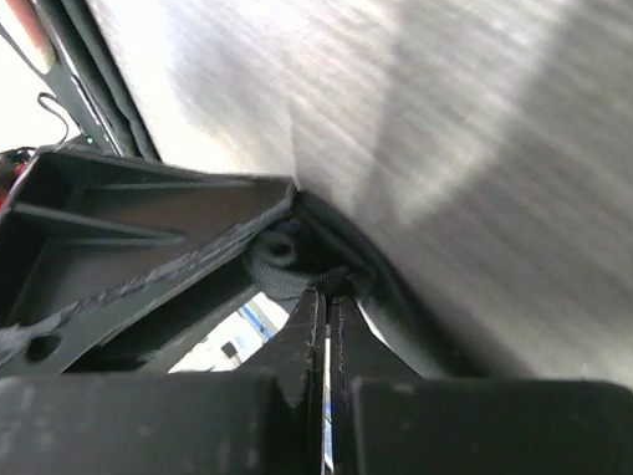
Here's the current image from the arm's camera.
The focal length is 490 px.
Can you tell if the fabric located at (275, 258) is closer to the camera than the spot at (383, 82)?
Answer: No
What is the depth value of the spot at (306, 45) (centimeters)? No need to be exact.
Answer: Roughly 11 centimeters
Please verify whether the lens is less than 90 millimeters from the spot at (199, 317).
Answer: No
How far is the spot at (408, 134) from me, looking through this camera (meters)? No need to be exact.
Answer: Roughly 0.10 meters
